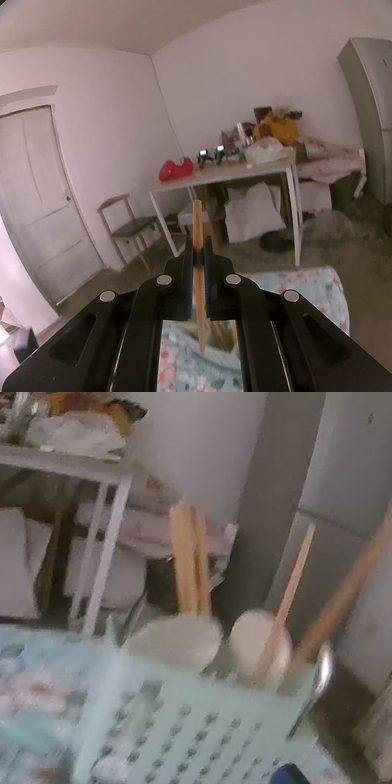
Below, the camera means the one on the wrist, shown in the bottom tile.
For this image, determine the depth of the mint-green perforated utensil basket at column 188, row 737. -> 26.3 centimetres
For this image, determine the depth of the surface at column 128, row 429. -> 184.9 centimetres
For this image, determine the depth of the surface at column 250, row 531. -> 232.9 centimetres
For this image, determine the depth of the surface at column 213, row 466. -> 239.0 centimetres
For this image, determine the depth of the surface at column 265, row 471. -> 228.4 centimetres
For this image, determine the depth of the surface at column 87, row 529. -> 187.9 centimetres
